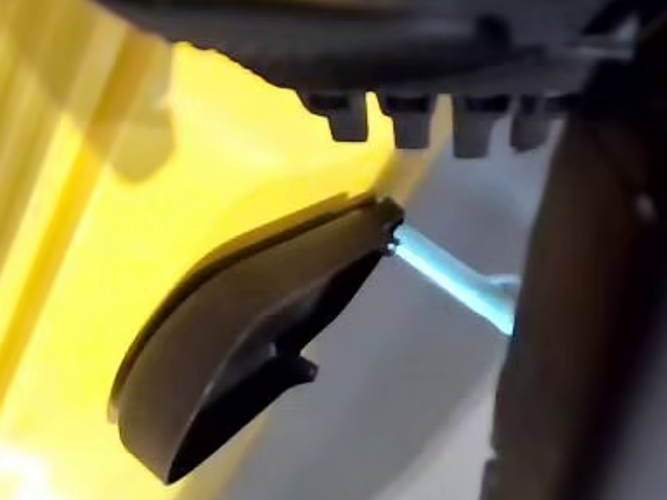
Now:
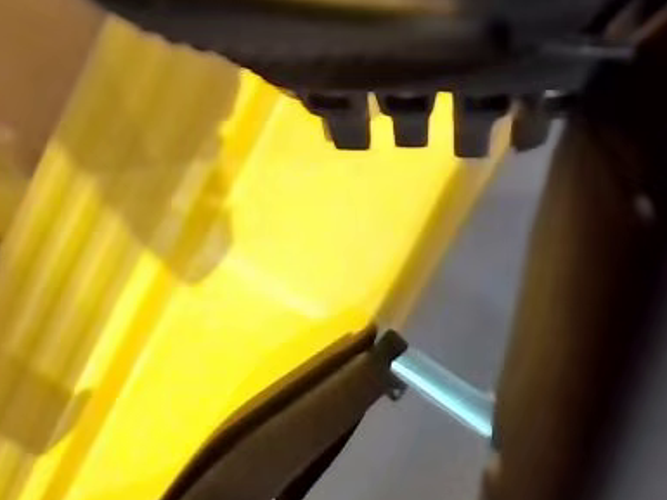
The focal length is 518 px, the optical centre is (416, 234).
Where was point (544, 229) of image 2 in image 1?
on the gripper
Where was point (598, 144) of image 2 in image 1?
on the gripper
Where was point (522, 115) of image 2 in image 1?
on the gripper
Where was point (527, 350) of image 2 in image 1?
on the gripper
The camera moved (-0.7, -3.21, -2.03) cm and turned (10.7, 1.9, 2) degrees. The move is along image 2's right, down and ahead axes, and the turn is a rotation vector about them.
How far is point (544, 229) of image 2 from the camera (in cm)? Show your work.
Match in image 1: it moves with the camera, so can't triangulate
Estimated depth ≈ 6.3 cm
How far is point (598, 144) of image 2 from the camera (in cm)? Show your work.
Match in image 1: it moves with the camera, so can't triangulate
Estimated depth ≈ 5.2 cm
